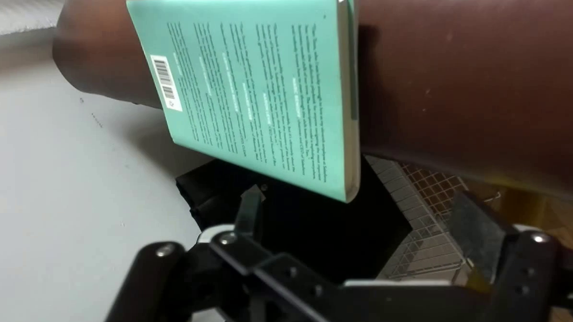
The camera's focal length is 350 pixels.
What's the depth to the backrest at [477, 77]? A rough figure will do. Depth: 8 inches.
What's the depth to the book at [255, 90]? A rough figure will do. Depth: 11 inches.
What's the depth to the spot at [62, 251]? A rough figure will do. Depth: 23 inches.
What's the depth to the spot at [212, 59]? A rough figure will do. Depth: 12 inches.
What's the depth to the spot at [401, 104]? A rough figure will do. Depth: 10 inches.
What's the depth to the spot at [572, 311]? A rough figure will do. Depth: 5 inches.
